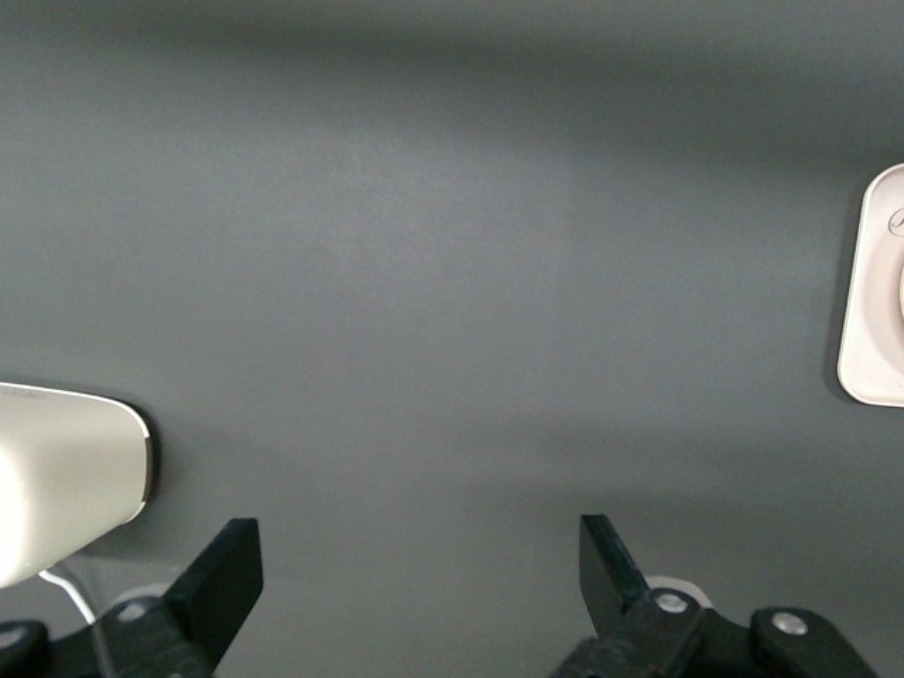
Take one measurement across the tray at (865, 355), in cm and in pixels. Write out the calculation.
Physical span ~ 20.4 cm
Opposite edges: (870, 182), (870, 404)
Span in the image = 404 - 182 = 222 px
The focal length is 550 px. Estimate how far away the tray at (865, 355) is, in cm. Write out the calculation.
Distance = focal length * physical span / span in the image = 550 * 20.4 / 222 = 50.5 cm
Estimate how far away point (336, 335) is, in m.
0.549
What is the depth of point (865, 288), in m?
0.500
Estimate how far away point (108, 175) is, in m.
0.552
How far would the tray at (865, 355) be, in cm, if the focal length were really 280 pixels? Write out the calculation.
Distance = focal length * physical span / span in the image = 280 * 20.4 / 222 = 25.7 cm
